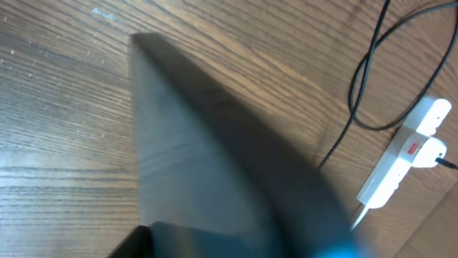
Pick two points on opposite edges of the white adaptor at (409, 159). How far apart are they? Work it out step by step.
Physical span ≈ 20.1 cm
Endpoints: (380, 206), (447, 101)
Apparent span = √((447 − 380)² + (206 − 101)²) = 125 px
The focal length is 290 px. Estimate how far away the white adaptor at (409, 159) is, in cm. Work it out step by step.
Depth = focal length × physical span ÷ apparent span = 290 × 20.1 ÷ 125 = 46.6 cm
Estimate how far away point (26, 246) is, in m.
0.295
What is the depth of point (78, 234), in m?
0.314
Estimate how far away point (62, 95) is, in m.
0.240
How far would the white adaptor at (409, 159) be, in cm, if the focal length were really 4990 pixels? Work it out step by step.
Depth = focal length × physical span ÷ apparent span = 4990 × 20.1 ÷ 125 = 802.4 cm
